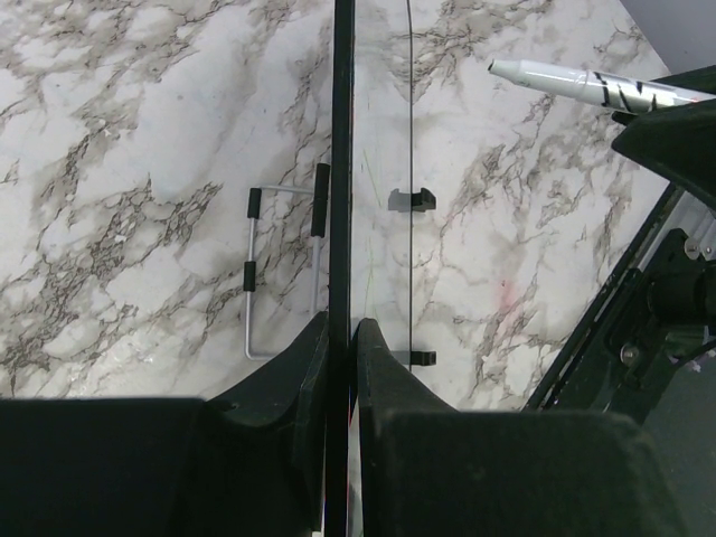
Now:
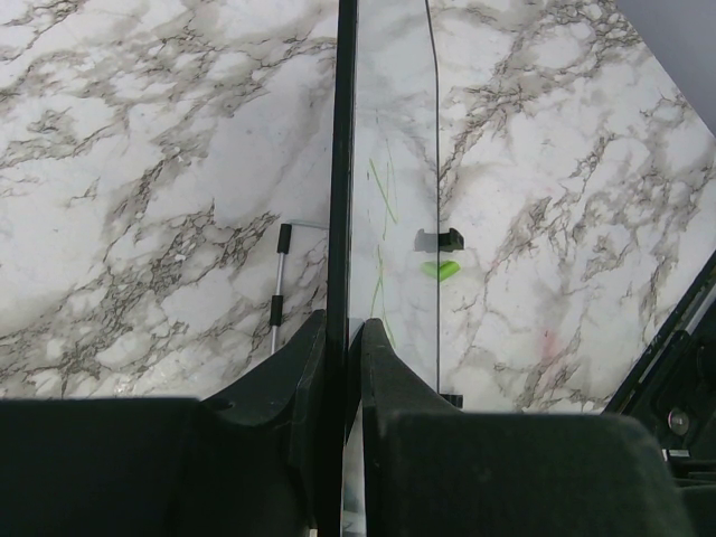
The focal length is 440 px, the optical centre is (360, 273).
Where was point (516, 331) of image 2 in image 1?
[473, 283]
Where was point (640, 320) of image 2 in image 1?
[594, 262]
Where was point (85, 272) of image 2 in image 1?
[18, 262]
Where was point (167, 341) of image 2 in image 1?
[117, 326]
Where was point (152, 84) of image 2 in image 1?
[64, 49]
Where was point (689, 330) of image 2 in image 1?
[641, 267]
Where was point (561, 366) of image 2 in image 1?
[518, 313]
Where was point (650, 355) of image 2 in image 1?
[605, 294]
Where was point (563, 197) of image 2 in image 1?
[516, 143]
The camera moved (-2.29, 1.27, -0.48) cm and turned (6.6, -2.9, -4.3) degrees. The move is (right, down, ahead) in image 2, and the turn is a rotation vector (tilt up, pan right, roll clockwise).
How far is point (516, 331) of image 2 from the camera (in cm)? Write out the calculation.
In image 1: (473, 283)
Lens distortion: small
Corrected for the turn = (473, 283) rotated by (-6.6, 2.9, 4.3) degrees = (495, 344)
Shift in x = 495 - 516 = -21 px
Pixels from centre = 495 - 360 = 135 px
Depth = (focal length * move right - pixels from centre * move ahead) / shift = (440 * (-2.29) - 135 * (-0.48)) / (-21) = (-1007.6 - (-64.8)) / (-21) = -942.8 / (-21) = 44.9 cm
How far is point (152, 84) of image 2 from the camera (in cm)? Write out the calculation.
In image 1: (64, 49)
Lens distortion: small
Corrected for the turn = (64, 49) rotated by (-6.6, 2.9, 4.3) degrees = (123, 96)
Shift in x = 123 - 152 = -29 px
Pixels from centre = 123 - 360 = -237 px
Depth = (focal length * move right - pixels from centre * move ahead) / shift = (440 * (-2.29) - (-237) * (-0.48)) / (-29) = (-1007.6 - 113.76) / (-29) = -1121.36 / (-29) = 38.7 cm
